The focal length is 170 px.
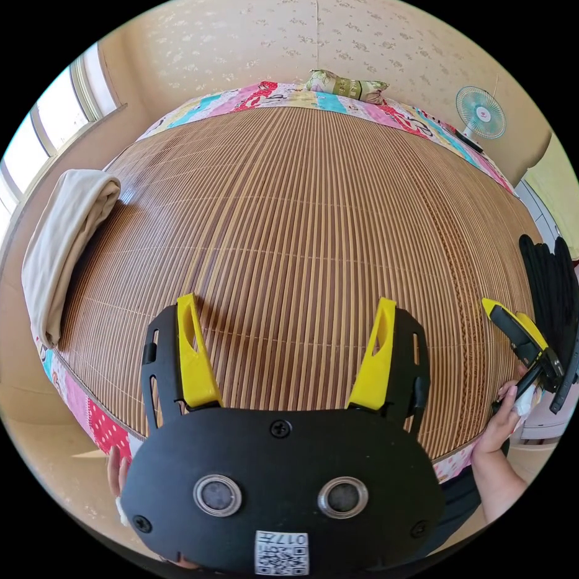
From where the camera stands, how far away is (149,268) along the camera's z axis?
0.166m

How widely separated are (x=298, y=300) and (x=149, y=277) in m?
0.169

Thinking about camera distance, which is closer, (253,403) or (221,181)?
(253,403)

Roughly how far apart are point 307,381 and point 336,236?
0.137 m

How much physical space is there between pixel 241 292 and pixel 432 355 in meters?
0.183

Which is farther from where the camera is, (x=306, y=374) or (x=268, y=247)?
(x=268, y=247)

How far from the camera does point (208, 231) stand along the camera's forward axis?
18.4 centimetres

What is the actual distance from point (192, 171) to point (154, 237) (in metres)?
0.150

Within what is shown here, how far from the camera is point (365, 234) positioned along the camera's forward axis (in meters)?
0.172

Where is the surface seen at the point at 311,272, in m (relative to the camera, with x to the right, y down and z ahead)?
(0.020, -0.015, 0.157)

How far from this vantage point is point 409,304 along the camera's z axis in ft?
0.459

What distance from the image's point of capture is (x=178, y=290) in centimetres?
15.5

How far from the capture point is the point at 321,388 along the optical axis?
0.118 metres

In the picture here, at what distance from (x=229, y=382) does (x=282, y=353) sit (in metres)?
0.048

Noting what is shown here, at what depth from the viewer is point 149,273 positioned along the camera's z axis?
0.163 meters

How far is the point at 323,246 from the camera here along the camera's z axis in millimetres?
168

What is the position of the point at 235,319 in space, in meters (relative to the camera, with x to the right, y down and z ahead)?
(-0.045, 0.025, 0.142)

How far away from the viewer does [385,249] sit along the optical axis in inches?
6.48

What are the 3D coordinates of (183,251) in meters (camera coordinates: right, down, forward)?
(-0.119, -0.044, 0.174)

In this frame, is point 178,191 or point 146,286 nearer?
point 146,286
